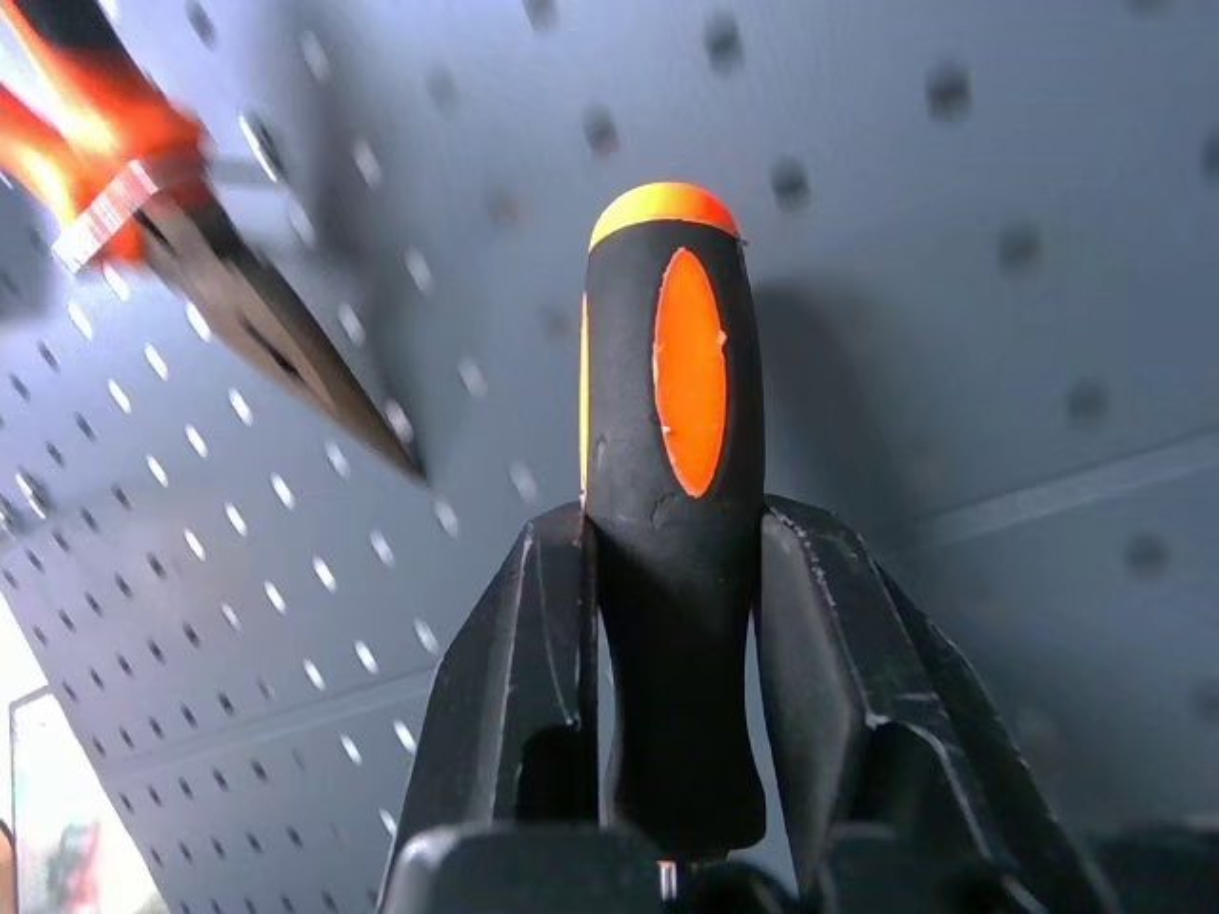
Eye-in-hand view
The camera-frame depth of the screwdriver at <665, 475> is 3.4 inches.
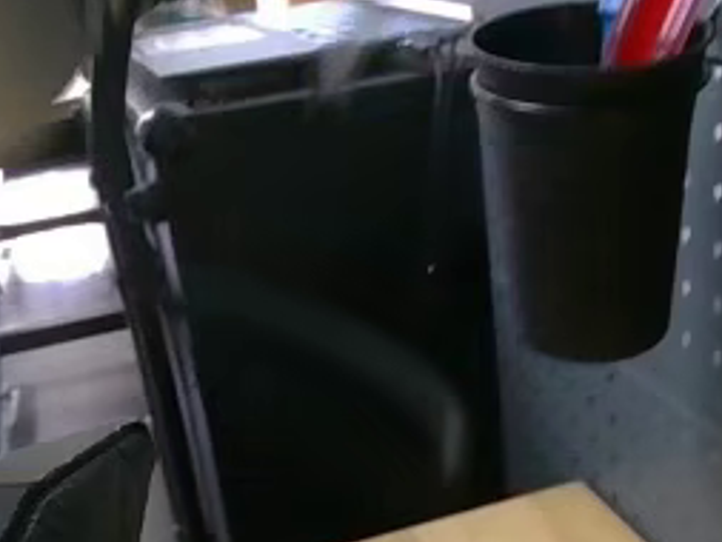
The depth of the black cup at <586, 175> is 14.8 inches.
